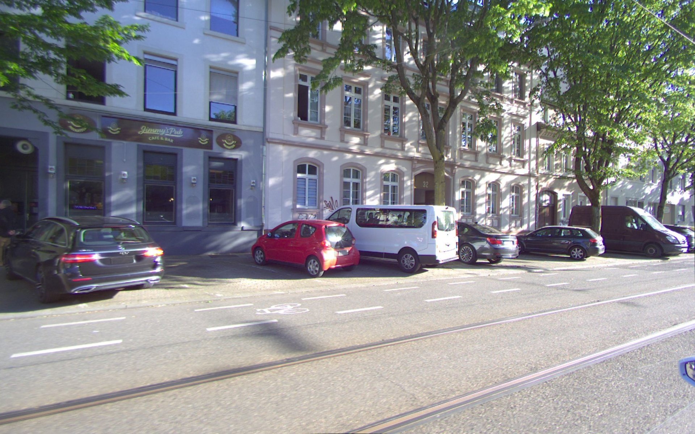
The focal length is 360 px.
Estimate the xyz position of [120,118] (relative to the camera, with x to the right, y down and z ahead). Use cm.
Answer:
(-756, -321, 1174)

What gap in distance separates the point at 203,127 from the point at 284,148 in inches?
125

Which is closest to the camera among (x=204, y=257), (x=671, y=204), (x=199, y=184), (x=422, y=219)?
(x=422, y=219)

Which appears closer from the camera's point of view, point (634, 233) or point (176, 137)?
point (176, 137)

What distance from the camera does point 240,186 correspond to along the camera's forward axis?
13.8 m

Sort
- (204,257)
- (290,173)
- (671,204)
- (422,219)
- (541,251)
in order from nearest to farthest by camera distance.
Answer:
(422,219)
(204,257)
(290,173)
(541,251)
(671,204)

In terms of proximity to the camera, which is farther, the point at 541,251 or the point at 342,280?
the point at 541,251

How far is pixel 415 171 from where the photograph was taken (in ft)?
62.8

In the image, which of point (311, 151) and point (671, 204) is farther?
point (671, 204)

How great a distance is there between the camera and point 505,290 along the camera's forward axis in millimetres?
7491

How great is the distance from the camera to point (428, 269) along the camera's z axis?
10.6m

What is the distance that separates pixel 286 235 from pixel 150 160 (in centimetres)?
613

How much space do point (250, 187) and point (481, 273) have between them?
9.01 metres

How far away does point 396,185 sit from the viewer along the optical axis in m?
17.9

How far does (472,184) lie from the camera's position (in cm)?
2052

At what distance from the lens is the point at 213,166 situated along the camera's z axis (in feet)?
44.3

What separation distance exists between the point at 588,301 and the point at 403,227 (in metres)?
5.08

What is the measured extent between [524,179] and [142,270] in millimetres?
22387

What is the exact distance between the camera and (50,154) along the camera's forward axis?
35.7 ft

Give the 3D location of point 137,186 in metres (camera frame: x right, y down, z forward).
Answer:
(-7.18, -1.09, 12.04)

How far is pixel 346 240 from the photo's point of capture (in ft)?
33.1

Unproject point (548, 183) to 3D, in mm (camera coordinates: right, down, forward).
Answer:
(13564, -2360, 24305)

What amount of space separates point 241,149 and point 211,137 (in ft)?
3.81
